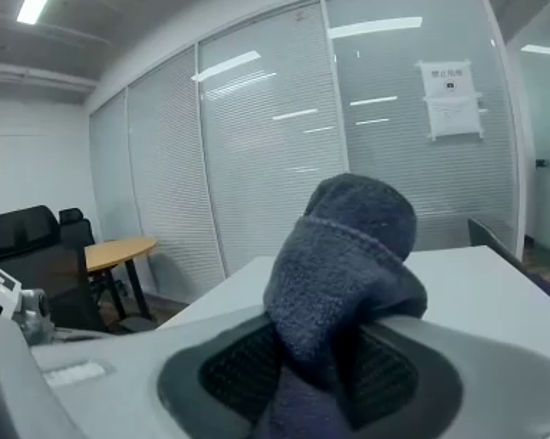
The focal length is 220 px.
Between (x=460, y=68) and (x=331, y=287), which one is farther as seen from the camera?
(x=460, y=68)

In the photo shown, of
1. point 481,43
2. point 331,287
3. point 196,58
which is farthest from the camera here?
point 196,58

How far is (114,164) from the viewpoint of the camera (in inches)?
91.37

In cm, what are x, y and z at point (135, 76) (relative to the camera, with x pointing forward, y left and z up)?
(193.5, 158.5, 149.4)

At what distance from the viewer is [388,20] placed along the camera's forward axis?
948 mm

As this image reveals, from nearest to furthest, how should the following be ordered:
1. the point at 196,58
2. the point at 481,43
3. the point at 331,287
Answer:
the point at 331,287
the point at 481,43
the point at 196,58

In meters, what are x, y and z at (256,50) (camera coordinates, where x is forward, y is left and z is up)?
(1.362, 0.181, 1.248)

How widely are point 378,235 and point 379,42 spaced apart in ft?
5.19

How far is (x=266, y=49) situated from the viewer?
1330mm

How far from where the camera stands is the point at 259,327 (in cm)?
8.5

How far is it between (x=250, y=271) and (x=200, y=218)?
1119 mm

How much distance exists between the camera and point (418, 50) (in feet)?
3.04

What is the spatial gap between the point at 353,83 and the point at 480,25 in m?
1.02

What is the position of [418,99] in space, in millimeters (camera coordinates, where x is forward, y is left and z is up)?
(1009, -849, 719)

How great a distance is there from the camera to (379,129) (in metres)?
1.15

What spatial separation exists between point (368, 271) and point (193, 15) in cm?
254.5

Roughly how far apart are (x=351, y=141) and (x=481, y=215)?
97.8 cm

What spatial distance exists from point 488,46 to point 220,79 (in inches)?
77.65

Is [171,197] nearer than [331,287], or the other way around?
[331,287]

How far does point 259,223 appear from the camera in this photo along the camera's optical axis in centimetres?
162.4

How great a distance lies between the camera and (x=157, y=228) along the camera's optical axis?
7.022 ft

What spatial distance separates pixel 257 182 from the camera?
1.56 meters
